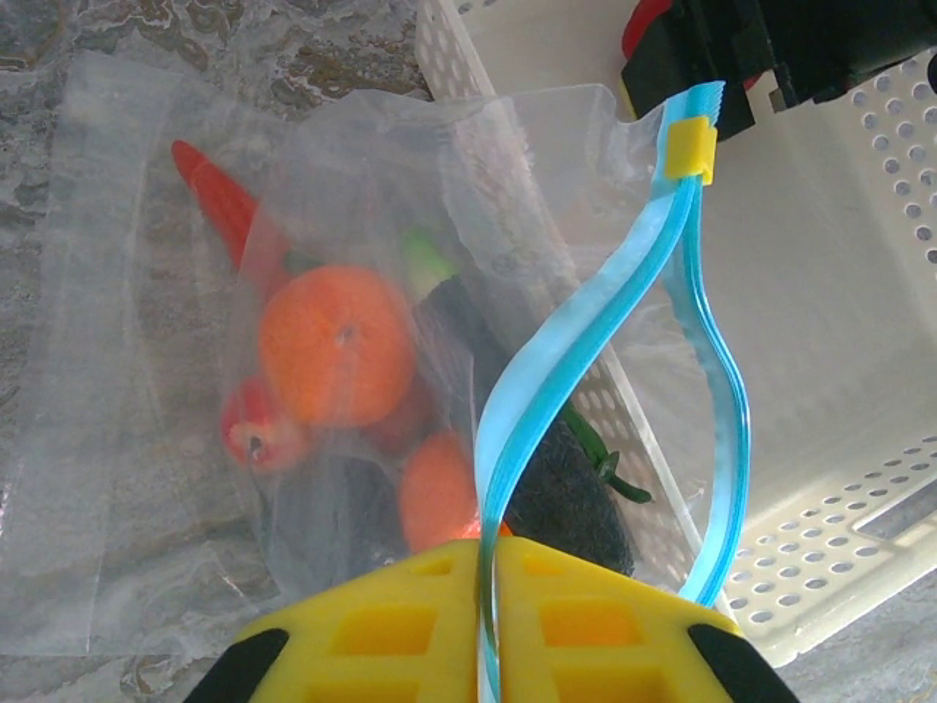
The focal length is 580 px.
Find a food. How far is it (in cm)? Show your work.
Location: (261, 435)
Edge pixels: (229, 399), (291, 465)
Span in the image = √((291 − 229)² + (465 − 399)²) = 91 px
Physical span ≈ 4.1 cm
Depth = focal length × physical span ÷ span in the image = 580 × 4.1 ÷ 91 = 26.1 cm
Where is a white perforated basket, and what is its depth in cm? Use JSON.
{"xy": [822, 270], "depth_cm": 34.1}
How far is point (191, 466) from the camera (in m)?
0.264
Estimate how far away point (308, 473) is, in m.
0.254
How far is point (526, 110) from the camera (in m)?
0.308
